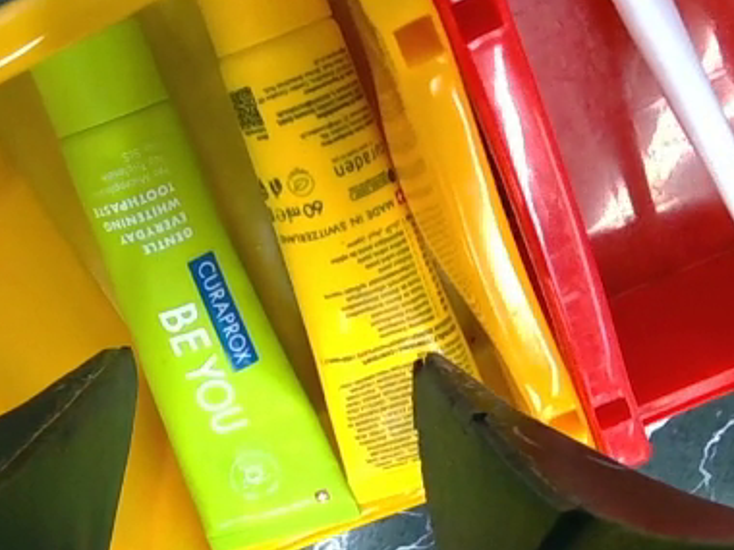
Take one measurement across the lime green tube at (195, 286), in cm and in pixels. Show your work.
True span ≈ 3.2 cm
Edge pixels: (123, 316), (241, 268)
Span in the image = √((241 − 123)² + (316 − 268)²) = 127 px
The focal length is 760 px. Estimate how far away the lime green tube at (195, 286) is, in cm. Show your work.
Depth = focal length × true span / span in the image = 760 × 3.2 / 127 = 19.1 cm
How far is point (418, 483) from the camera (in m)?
0.210
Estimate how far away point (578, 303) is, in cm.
14.4
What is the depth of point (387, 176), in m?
0.179
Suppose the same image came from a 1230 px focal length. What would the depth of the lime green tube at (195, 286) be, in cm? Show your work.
Depth = focal length × true span / span in the image = 1230 × 3.2 / 127 = 31.0 cm
